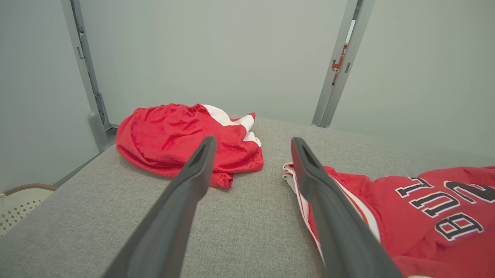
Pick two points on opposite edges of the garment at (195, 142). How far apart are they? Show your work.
Physical span ≈ 25.4 cm
Edge pixels: (117, 130), (262, 154)
Span in pixels = √((262 − 117)² + (154 − 130)²) = 147 px
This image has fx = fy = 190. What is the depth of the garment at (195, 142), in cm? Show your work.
Distance from the camera = focal length × physical span / span in pixels = 190 × 25.4 / 147 = 32.8 cm
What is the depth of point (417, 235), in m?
0.19
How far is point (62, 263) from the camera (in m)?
0.17
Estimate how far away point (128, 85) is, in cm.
80.6
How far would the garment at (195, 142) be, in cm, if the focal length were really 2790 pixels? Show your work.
Distance from the camera = focal length × physical span / span in pixels = 2790 × 25.4 / 147 = 482.1 cm
